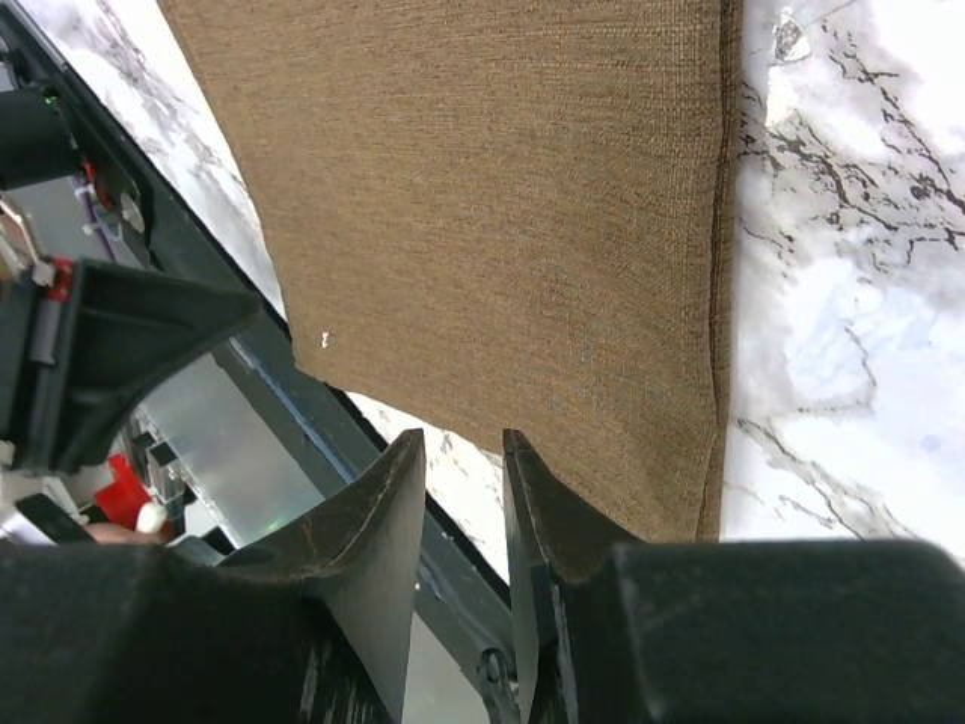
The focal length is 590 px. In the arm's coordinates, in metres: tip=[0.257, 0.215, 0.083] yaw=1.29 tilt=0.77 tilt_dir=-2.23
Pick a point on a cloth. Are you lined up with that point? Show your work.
Cloth: pixel (490, 181)
Going straight down, the gripper lands at: (607, 334)
Error right in the image ≈ -0.049 m
Error up in the image ≈ 0.039 m
Image right, in the arm's axes = (cos(yaw), sin(yaw)) = (cos(1.29), sin(1.29)) = (0.277, 0.961)
Image up, in the arm's axes = (-sin(yaw), cos(yaw)) = (-0.961, 0.277)
Move = error right * image right + error up * image up = -0.049 * (0.277, 0.961) + 0.039 * (-0.961, 0.277) = (-0.051, -0.036) m
New position = tip + move = (0.257, 0.215) + (-0.051, -0.036) = (0.206, 0.179) m
Length of the move = sqrt((-0.051)^2 + (-0.036)^2) = 0.062 m
Lined up (within 0.02 m)? 0.062 >= 0.02, so no
